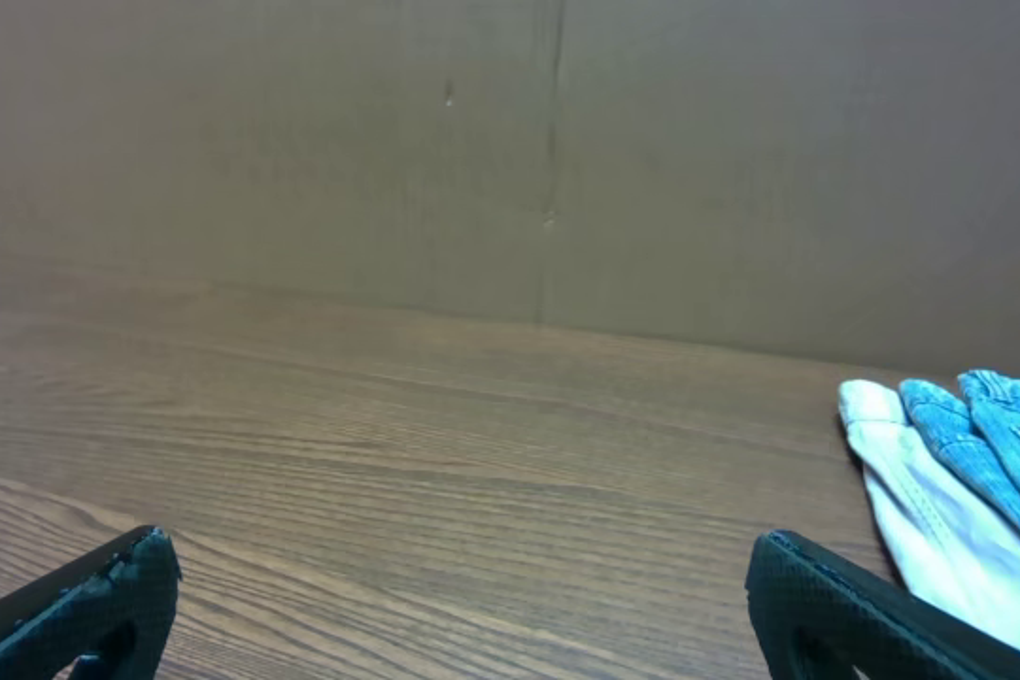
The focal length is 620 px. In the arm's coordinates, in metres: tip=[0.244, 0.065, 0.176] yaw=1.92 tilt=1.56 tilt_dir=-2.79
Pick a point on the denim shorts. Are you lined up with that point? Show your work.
Denim shorts: at (1019, 425)
Going straight down, the gripper lands: below the picture
Error right in the picture ≈ 0.327 m
Error up in the picture ≈ 0.234 m
Picture right, in the arm's axes = (cos(yaw), sin(yaw)) = (cos(1.92), sin(1.92)) = (-0.342, 0.940)
Picture up, in the arm's axes = (-sin(yaw), cos(yaw)) = (-0.940, -0.342)
Move = error right × picture right + error up × picture up = 0.327 × (-0.342, 0.940) + 0.234 × (-0.940, -0.342) = (-0.332, 0.227) m
Target = tip + move = (0.244, 0.065) + (-0.332, 0.227) = (-0.088, 0.292) m
Distance to move = √((-0.332)² + 0.227²) = 0.402 m
Lined up (within 0.02 m)? 0.402 ≥ 0.02, so no
